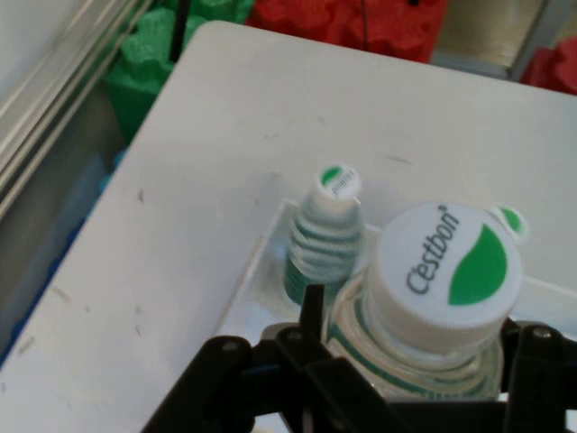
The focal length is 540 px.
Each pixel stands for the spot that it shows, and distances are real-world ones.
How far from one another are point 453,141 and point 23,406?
0.507 m

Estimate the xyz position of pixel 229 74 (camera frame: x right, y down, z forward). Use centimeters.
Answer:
(-7.4, -17.6, 67.8)

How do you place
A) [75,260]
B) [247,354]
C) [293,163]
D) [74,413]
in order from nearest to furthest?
[247,354]
[74,413]
[75,260]
[293,163]

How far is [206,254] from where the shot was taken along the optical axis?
1.772 ft

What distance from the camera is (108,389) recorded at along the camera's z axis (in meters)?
0.468

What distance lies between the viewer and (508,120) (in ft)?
2.134

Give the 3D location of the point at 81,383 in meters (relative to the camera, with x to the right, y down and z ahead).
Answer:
(-0.177, 0.144, 0.470)

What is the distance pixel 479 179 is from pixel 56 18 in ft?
1.853

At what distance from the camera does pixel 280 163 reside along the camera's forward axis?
60.5 cm

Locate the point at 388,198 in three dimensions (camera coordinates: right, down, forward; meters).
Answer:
(0.106, -0.018, 0.584)

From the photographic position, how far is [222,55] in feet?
2.286

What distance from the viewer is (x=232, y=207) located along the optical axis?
572 millimetres

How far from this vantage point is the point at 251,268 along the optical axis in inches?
17.53

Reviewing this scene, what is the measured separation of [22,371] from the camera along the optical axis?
47.4cm

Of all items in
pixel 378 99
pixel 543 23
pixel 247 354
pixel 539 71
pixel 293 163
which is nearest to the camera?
pixel 247 354

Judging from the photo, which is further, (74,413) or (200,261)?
(200,261)

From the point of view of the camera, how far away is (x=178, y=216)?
1.848ft

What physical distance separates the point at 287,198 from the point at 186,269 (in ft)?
0.428

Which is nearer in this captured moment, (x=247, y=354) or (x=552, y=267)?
(x=247, y=354)

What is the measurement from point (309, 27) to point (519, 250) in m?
0.456

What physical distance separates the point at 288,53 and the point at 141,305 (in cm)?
37.5

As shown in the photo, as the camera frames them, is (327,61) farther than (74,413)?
Yes

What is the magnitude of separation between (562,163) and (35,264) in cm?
75.7
